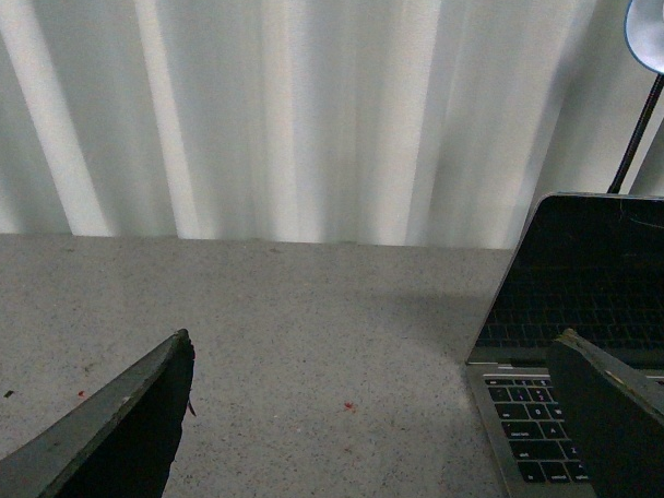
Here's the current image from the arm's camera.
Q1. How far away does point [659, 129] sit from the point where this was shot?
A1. 567 millimetres.

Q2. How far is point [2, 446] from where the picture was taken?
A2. 343 millimetres.

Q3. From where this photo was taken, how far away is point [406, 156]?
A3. 564 millimetres.

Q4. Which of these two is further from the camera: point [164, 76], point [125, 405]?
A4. Point [164, 76].

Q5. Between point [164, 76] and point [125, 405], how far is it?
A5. 523 millimetres.

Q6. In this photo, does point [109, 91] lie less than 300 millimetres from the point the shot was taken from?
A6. No.

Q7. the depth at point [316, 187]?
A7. 594 millimetres.

